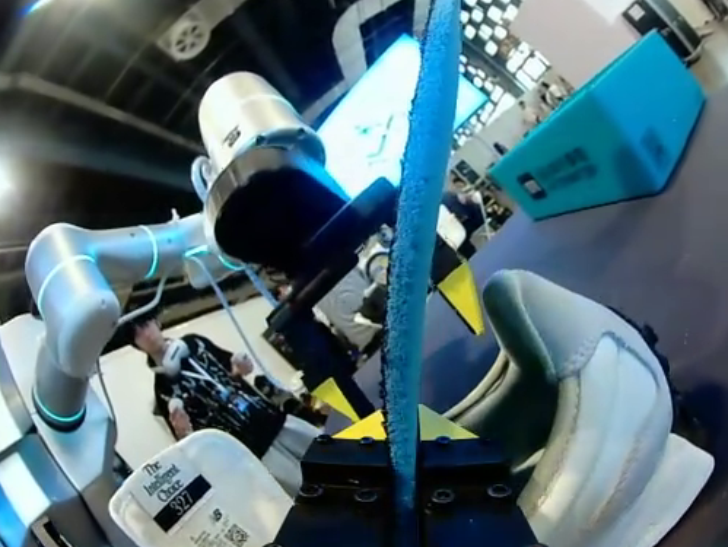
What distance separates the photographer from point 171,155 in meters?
4.43

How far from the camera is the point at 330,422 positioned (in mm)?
623

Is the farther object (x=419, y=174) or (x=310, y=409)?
(x=310, y=409)

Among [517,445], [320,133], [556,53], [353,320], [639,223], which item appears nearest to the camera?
[517,445]

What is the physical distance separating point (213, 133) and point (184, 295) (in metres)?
5.92

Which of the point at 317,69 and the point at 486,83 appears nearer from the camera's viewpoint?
the point at 317,69

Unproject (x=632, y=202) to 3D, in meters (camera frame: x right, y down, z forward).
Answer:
(0.319, -0.096, 0.260)

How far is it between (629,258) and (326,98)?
6.60 m

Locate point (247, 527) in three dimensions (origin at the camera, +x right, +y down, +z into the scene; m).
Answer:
(-0.059, 0.112, 0.096)

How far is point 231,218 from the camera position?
15.3 cm

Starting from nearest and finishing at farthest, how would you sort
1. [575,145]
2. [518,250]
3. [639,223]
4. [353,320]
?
[639,223], [575,145], [518,250], [353,320]

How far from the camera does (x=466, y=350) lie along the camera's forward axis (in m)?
0.38

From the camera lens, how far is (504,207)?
4.36 m

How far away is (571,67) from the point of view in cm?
375.4

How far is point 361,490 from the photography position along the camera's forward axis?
2.44 inches

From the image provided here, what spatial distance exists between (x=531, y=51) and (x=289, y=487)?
296.05 inches

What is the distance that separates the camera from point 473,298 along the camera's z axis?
0.15m

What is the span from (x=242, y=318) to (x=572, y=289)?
218.19 inches

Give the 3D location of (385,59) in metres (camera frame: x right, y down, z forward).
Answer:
(0.077, -1.224, 1.439)

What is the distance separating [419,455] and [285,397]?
142.79 inches

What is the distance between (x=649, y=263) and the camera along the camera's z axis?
17.3 centimetres

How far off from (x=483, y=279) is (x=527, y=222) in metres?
0.18
